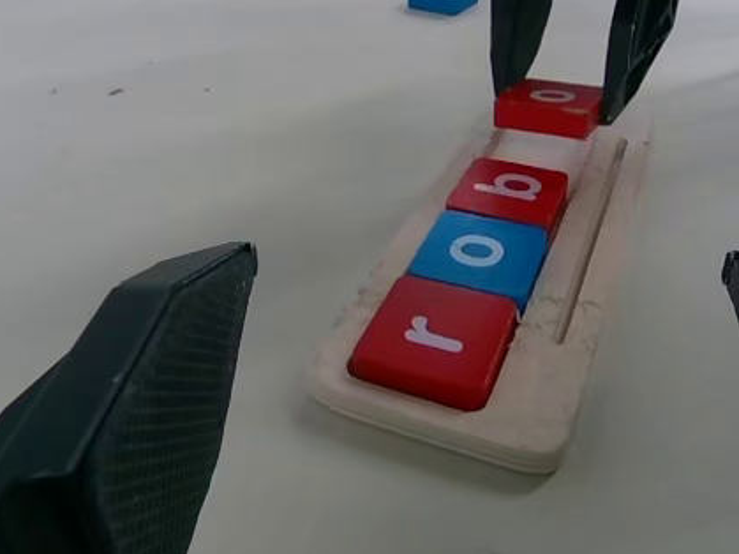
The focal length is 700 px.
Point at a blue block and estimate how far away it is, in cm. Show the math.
Position in the image: (487, 254)
Edges: (427, 235), (538, 271)
Apparent size = sqrt((538 - 427)^2 + (271 - 235)^2) = 117 px
Real size: about 3.0 cm
Distance = focal length * real size / apparent size = 700 * 3.0 / 117 = 17.9 cm
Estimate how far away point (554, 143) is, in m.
0.226
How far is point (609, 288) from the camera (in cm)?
17.3
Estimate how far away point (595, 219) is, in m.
0.197
